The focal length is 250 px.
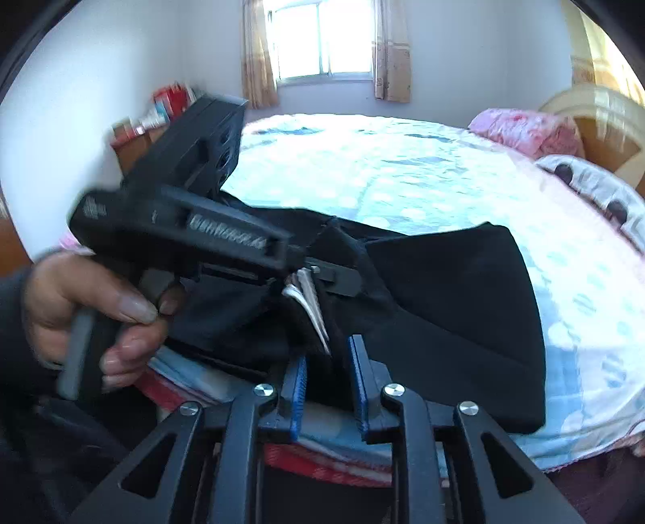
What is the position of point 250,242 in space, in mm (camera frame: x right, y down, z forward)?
(-30, -15, 98)

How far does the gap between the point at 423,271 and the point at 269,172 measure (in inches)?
16.57

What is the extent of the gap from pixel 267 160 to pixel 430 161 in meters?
0.395

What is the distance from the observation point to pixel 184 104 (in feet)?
6.021

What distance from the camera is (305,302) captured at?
0.106 metres

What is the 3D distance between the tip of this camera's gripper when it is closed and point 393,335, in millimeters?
48

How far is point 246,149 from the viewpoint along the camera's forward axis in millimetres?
678

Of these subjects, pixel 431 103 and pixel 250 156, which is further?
pixel 431 103

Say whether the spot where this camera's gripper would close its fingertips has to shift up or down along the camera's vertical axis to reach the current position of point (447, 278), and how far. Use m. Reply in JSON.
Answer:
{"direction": "up", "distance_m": 0.036}

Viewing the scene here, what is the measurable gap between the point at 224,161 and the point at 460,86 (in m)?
2.432

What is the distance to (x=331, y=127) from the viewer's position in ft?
2.856

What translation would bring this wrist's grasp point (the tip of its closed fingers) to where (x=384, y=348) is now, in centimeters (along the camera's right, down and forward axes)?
(3.5, 0.6, 1.5)

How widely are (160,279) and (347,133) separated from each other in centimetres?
83.2

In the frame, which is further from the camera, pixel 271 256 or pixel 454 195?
pixel 454 195

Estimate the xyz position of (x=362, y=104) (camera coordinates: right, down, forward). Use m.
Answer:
(0.349, -1.602, 1.873)

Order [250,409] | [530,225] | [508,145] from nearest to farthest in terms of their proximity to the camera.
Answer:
[250,409]
[530,225]
[508,145]

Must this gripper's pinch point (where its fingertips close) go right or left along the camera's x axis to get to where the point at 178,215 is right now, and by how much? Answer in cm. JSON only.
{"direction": "left", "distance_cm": 6.2}

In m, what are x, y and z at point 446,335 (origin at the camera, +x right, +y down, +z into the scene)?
(0.080, 0.038, 0.146)

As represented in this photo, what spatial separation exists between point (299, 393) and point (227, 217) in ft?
0.240

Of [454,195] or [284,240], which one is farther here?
[454,195]

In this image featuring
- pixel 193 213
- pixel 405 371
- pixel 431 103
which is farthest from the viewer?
pixel 431 103

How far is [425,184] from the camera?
1.299ft

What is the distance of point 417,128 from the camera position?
92.9cm

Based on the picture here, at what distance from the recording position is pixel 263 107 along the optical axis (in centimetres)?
207.1

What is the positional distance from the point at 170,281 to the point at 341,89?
246.1 centimetres

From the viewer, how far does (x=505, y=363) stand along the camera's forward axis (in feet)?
0.381

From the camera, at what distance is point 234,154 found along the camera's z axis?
0.172 meters
